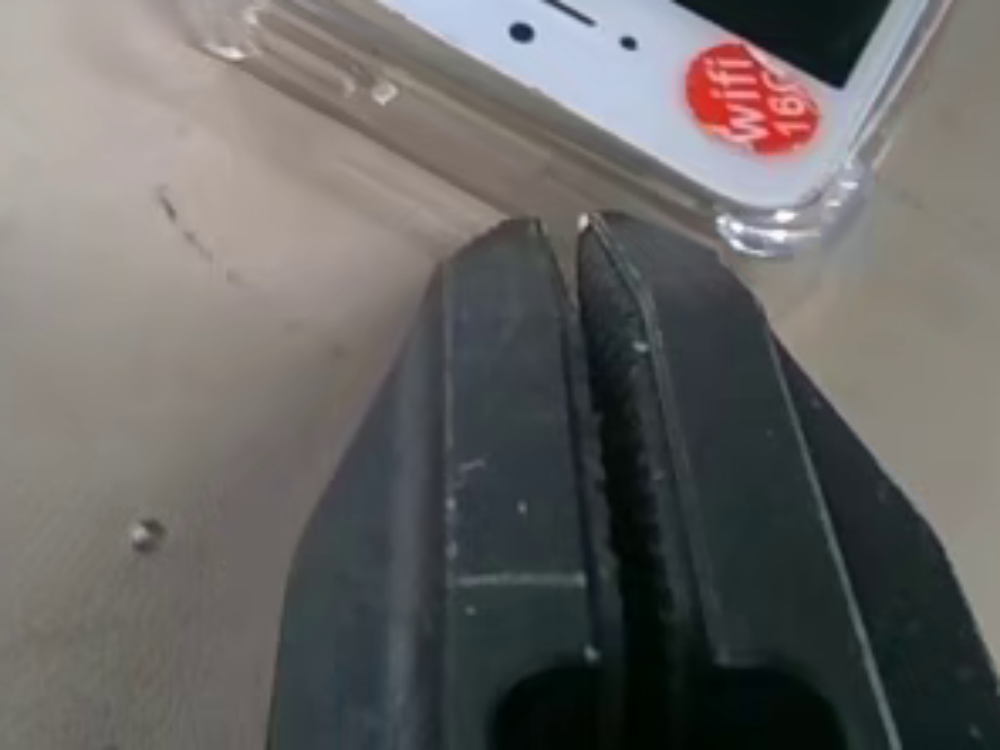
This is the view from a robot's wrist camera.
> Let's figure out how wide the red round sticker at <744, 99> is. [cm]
1.1 cm
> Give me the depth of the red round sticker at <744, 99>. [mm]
105 mm
